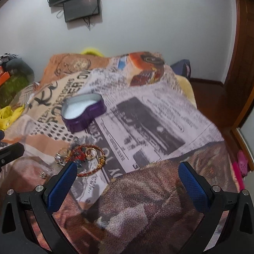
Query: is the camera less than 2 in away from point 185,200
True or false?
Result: False
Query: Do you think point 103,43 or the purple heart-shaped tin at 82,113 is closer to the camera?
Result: The purple heart-shaped tin at 82,113
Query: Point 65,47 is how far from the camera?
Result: 1083 mm
